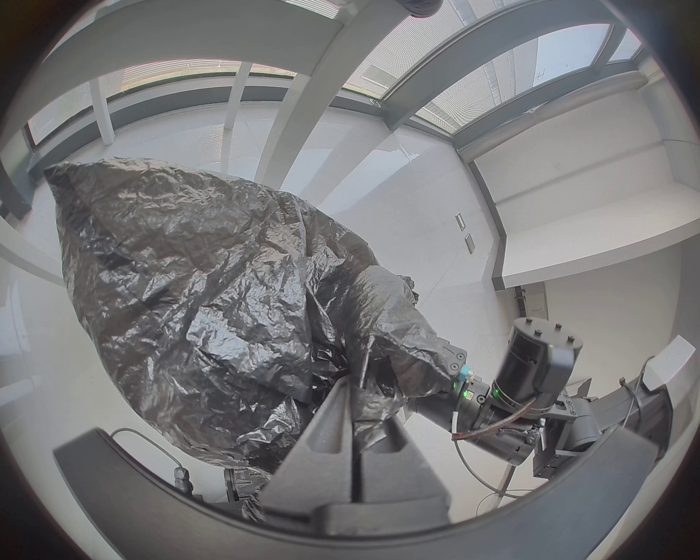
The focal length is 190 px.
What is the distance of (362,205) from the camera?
1.964ft

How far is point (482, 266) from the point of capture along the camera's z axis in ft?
4.037

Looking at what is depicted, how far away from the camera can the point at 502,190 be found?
173.3 centimetres

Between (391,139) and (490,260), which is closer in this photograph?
(391,139)

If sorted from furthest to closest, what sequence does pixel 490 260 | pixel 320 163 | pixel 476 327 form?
1. pixel 490 260
2. pixel 476 327
3. pixel 320 163

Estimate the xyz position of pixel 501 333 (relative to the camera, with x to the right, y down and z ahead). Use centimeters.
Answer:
(126.7, 43.1, 129.5)

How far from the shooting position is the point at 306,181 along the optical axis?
48.7cm

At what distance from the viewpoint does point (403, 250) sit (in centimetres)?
67.7

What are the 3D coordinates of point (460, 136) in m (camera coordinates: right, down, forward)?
(1.166, -1.542, 1.511)

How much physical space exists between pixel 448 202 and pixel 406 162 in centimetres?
40.8

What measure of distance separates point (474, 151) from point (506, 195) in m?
0.680

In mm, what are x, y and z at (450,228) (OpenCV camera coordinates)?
(571, -304, 980)

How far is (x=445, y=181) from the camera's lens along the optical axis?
44.83 inches

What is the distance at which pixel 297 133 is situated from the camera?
0.403 feet

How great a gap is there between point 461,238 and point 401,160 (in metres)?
0.593

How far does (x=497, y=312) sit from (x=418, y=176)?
48.83 inches

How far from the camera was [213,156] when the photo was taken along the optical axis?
339mm

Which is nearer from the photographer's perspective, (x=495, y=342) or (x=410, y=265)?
(x=410, y=265)

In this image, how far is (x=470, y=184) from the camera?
1.619 meters

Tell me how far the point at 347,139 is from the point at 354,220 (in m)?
0.367

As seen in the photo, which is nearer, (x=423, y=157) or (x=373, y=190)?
(x=373, y=190)

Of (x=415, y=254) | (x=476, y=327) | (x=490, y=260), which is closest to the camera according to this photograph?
(x=415, y=254)

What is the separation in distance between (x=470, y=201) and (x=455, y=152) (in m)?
0.714
